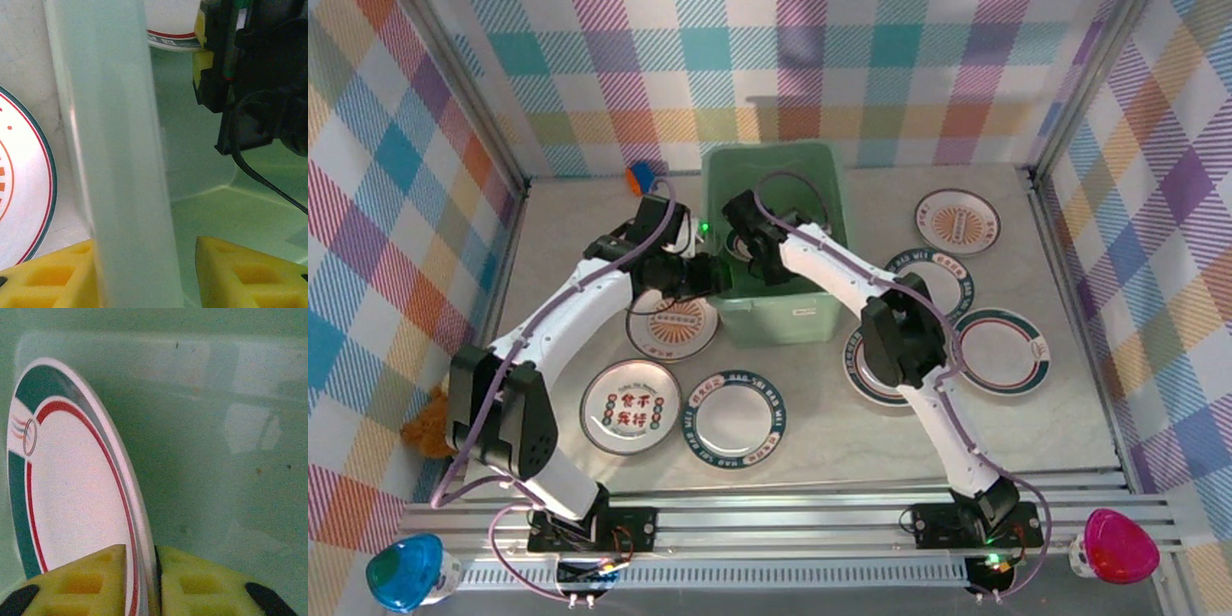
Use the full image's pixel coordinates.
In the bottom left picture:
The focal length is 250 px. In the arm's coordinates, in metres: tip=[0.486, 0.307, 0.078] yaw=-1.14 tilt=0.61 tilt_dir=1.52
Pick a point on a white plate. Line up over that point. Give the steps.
White plate: pixel (73, 494)
Where the gripper would land: (194, 509)
Offset right in the image ≈ -0.070 m
Offset up in the image ≈ 0.003 m
Image right, in the arm's axes = (cos(yaw), sin(yaw)) = (cos(-1.14), sin(-1.14)) = (0.418, -0.909)
Image up, in the arm's axes = (-sin(yaw), cos(yaw)) = (0.909, 0.418)
Move = offset right * image right + offset up * image up = -0.070 * (0.418, -0.909) + 0.003 * (0.909, 0.418) = (-0.027, 0.065) m
Goal = tip + move = (0.486, 0.307) + (-0.027, 0.065) = (0.459, 0.372) m
Distance to move = sqrt((-0.027)^2 + 0.065^2) = 0.070 m
Lined up to begin with (within 0.02 m)? 0.070 >= 0.02, so no
